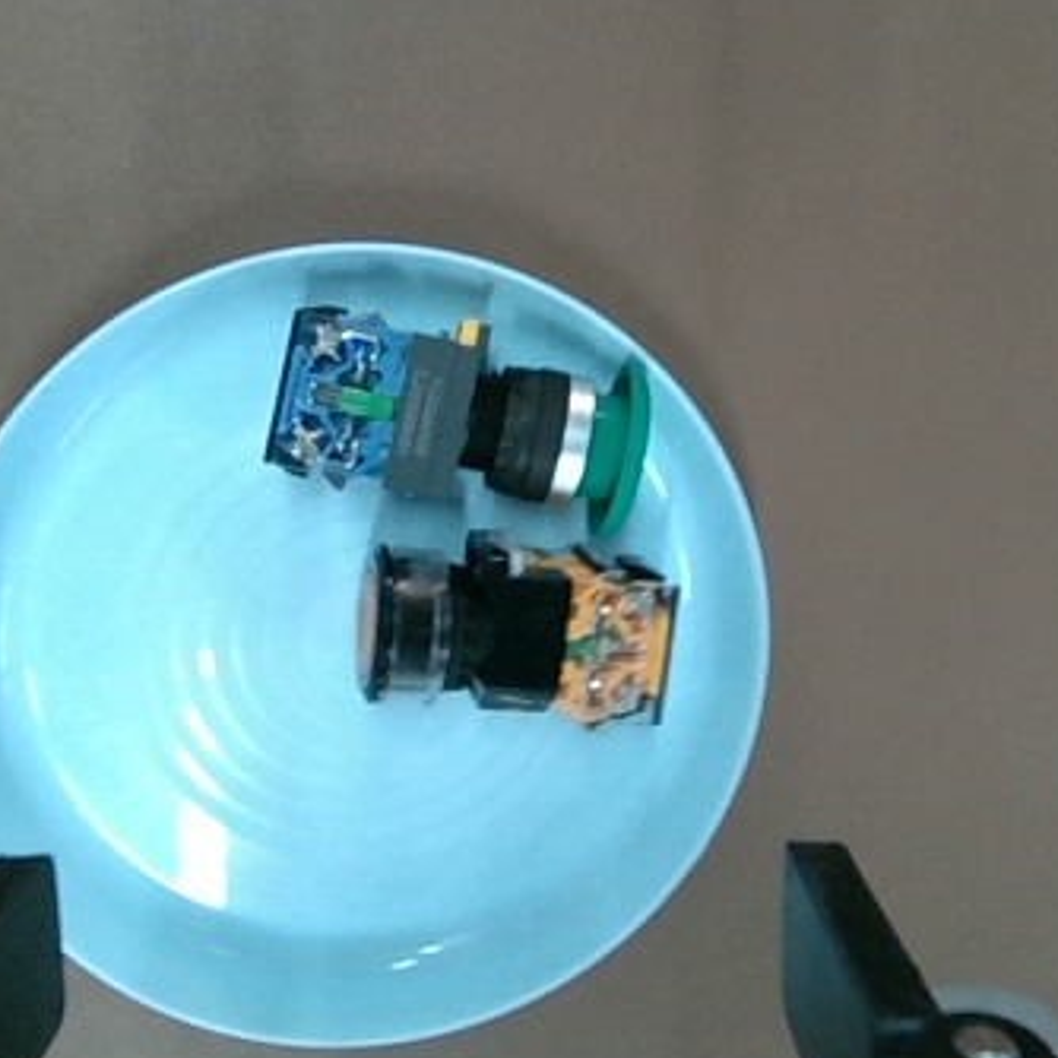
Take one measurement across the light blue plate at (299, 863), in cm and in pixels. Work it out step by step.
True size ≈ 18.7 cm
Opposite edges: (89, 336), (610, 946)
Size in the image = √((610 - 89)² + (946 - 336)²) = 802 px
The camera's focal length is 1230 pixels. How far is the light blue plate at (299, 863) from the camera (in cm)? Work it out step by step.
Depth = focal length × true size / size in the image = 1230 × 18.7 / 802 = 28.7 cm
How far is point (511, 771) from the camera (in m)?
0.299
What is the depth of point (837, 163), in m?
0.293
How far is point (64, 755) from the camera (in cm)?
28.1
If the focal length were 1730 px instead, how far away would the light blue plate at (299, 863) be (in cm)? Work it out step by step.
Depth = focal length × true size / size in the image = 1730 × 18.7 / 802 = 40.3 cm
